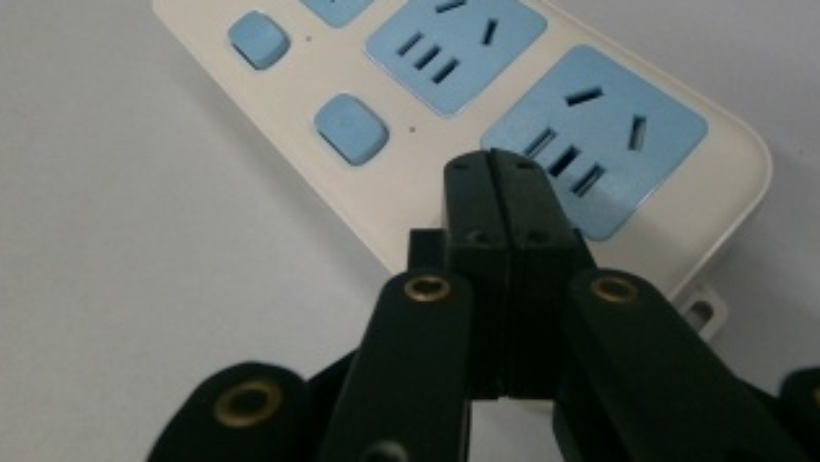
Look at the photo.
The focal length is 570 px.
- Tell me how wide the blue switch button @ [351, 128] is. I need it in cm.
- I'd put it at 1.2 centimeters.
- In the actual world, the power strip @ [390, 58] is how far from the blue switch button @ [351, 128] in cm?
- Estimated: 2.0 centimeters.
